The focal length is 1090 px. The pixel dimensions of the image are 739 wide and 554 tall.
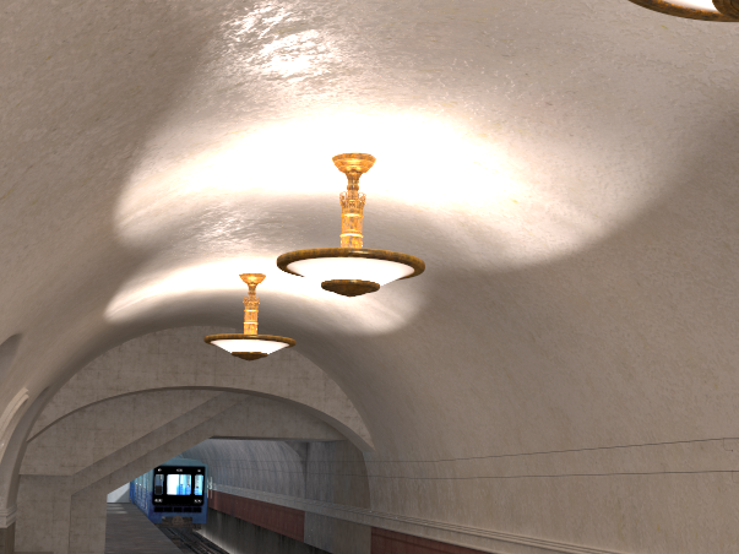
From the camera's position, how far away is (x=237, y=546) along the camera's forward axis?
1333 inches

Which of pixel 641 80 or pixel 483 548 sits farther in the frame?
pixel 483 548

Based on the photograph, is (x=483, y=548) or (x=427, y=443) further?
(x=427, y=443)

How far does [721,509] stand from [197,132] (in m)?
4.61

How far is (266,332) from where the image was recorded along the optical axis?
16421 millimetres

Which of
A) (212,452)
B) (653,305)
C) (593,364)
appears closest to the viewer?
(653,305)

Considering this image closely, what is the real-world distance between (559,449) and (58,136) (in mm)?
6868

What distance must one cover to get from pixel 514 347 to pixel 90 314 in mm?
4216

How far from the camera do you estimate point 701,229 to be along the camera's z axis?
6535 mm

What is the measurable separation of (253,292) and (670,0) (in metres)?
9.28

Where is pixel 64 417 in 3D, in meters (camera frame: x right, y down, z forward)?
(-4.62, 2.13, 16.47)

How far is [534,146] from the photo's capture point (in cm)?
670

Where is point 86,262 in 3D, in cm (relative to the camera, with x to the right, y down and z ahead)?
(-206, -10, 798)

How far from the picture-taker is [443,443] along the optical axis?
1364 cm

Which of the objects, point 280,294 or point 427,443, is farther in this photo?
point 427,443

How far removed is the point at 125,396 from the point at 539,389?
28.7ft

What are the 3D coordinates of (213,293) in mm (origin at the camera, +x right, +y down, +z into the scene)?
(-1905, 208, 13371)

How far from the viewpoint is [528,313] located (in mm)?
9386

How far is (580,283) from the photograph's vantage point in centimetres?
824

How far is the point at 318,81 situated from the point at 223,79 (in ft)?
2.28

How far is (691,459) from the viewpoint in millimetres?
8071

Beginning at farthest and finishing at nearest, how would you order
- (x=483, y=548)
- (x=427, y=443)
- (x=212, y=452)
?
1. (x=212, y=452)
2. (x=427, y=443)
3. (x=483, y=548)

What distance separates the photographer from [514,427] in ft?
36.8
